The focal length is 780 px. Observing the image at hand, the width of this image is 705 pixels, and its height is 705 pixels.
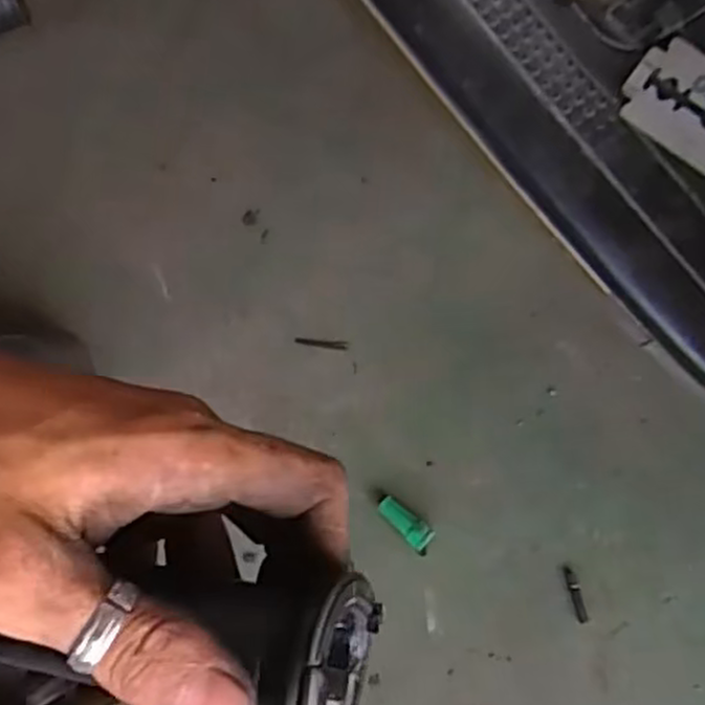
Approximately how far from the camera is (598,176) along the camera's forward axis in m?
0.184

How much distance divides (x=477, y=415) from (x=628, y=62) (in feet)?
0.950

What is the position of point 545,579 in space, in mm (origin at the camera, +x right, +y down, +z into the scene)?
(106, 125, 428)

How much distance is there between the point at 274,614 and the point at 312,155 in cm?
36.2

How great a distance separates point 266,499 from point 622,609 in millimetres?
293

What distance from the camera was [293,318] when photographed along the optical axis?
1.544 feet

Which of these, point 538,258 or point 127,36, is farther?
point 127,36

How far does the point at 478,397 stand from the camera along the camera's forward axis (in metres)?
0.457

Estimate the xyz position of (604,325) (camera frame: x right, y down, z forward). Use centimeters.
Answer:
(15.2, -1.6, 46.4)

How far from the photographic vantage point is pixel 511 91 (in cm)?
18.7

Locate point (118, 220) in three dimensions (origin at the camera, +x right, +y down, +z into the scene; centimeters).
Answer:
(-14.6, -8.2, 49.3)

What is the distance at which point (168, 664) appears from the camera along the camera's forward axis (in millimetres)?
176

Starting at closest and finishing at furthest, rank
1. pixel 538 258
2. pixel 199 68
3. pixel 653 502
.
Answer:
pixel 653 502, pixel 538 258, pixel 199 68

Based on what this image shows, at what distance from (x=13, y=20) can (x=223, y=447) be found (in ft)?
1.492

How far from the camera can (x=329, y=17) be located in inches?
20.08

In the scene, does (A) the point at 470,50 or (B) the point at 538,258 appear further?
(B) the point at 538,258

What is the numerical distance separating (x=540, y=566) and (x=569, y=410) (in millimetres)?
90

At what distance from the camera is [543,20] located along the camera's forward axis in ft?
0.611

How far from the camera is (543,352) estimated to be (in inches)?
18.21

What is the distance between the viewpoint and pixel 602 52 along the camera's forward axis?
0.187 metres

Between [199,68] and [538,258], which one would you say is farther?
[199,68]

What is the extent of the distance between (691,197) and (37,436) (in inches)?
6.47

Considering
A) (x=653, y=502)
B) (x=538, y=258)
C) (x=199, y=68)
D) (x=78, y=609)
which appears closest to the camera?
(x=78, y=609)
